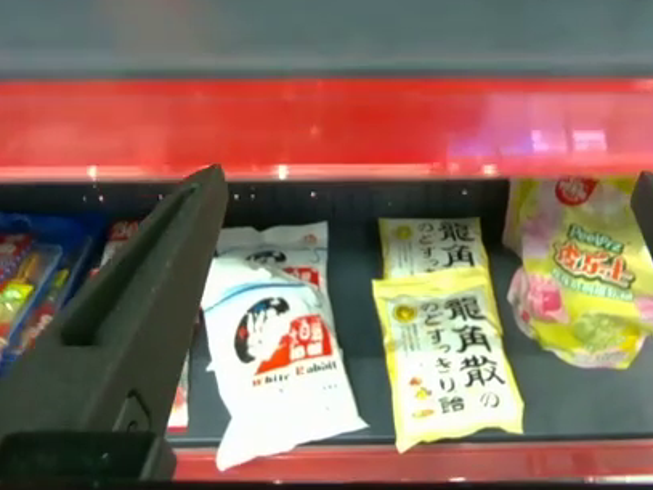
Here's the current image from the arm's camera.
1. Does the yellow candy bag at <456, 399> measure less than 6in from side to side? Format: JSON
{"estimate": true}
2. Length of the yellow candy bag at <456, 399> (longest side), in inches? No need to be exact. Format: JSON
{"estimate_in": 7}
3. What depth does the camera see the yellow candy bag at <456, 399> at, in inches? No need to be exact. Format: JSON
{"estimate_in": 19}
